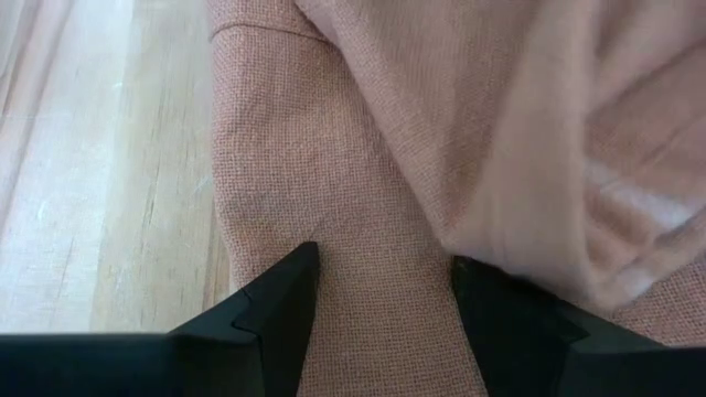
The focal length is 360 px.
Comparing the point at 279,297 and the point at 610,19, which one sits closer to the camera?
the point at 279,297

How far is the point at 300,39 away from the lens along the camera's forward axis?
0.12 metres

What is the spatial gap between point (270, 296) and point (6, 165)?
0.404 feet

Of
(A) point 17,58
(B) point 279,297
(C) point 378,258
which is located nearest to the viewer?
(B) point 279,297

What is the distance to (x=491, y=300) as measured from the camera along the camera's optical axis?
3.21 inches

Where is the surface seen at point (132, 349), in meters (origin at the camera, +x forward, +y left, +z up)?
(0.034, 0.021, -0.014)

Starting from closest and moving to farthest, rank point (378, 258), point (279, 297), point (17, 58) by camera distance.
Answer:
point (279, 297) → point (378, 258) → point (17, 58)

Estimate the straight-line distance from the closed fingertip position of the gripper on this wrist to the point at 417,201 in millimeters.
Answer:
21

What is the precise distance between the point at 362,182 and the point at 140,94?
0.295 feet

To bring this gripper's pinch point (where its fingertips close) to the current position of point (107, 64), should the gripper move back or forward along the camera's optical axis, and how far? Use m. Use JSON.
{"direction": "forward", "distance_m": 0.026}

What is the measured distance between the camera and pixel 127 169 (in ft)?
0.41

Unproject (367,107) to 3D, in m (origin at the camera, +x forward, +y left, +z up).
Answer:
(0.124, -0.005, 0.032)

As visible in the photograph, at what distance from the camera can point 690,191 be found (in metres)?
0.10

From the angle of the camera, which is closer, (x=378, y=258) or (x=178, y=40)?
(x=378, y=258)

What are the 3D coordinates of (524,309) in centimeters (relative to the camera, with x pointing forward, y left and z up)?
(7.0, -3.4, -2.1)

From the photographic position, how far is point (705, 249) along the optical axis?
0.10 meters

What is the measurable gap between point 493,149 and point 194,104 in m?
0.10

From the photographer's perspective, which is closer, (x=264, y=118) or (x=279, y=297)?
(x=279, y=297)

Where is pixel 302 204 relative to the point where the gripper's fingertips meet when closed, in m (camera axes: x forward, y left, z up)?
(0.004, 0.027, 0.017)

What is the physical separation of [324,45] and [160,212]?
0.264 ft

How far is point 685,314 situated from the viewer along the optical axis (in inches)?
3.94

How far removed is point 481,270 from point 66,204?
5.30 inches

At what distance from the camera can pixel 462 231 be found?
10.5 centimetres

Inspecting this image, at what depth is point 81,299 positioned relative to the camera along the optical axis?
0.11m

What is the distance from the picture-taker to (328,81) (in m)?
0.12

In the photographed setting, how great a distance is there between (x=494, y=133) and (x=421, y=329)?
0.06 meters

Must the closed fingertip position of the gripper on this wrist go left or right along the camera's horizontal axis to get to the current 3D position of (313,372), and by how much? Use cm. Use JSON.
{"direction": "left", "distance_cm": 2.2}
